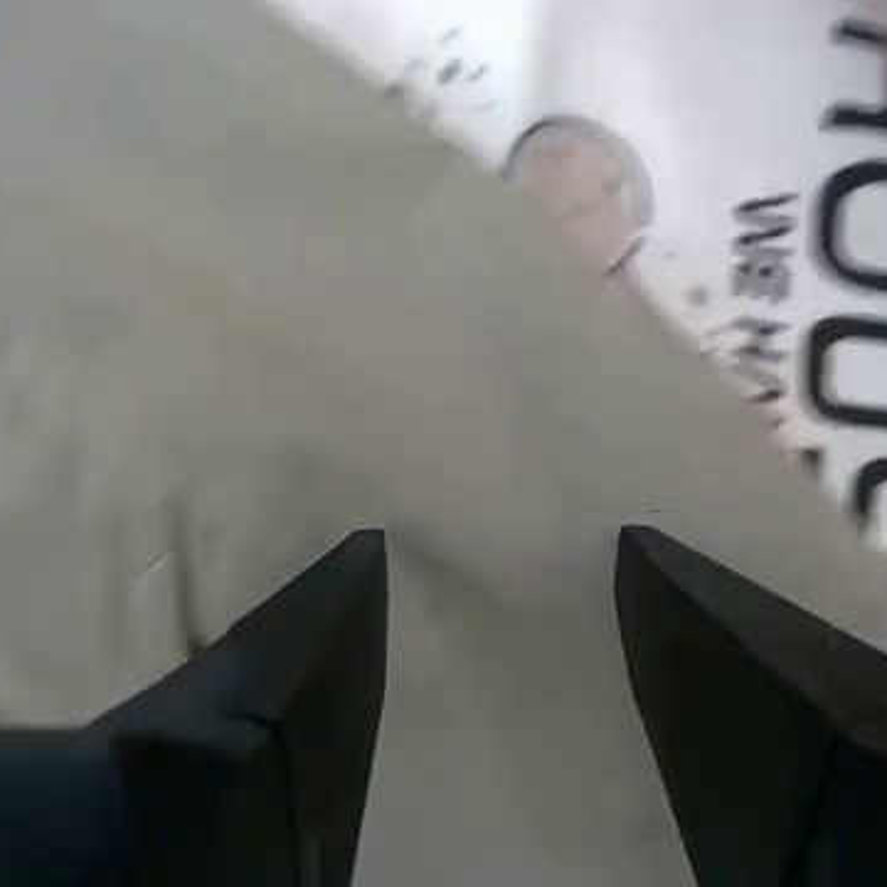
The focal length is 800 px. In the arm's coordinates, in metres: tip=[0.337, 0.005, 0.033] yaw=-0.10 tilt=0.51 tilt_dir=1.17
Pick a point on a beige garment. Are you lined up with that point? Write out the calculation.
Beige garment: pixel (104, 324)
Going straight down, the gripper lands at: (452, 573)
Error right in the image: about -0.063 m
Error up in the image: about 0.044 m
Image right, in the arm's axes = (cos(yaw), sin(yaw)) = (cos(-0.10), sin(-0.10)) = (0.995, -0.100)
Image up, in the arm's axes = (-sin(yaw), cos(yaw)) = (0.100, 0.995)
Move = error right * image right + error up * image up = -0.063 * (0.995, -0.100) + 0.044 * (0.100, 0.995) = (-0.058, 0.050) m
Target = tip + move = (0.337, 0.005) + (-0.058, 0.050) = (0.279, 0.055) m
Length of the move = sqrt((-0.058)^2 + 0.050^2) = 0.077 m
Lined up (within 0.02 m)? 0.077 >= 0.02, so no
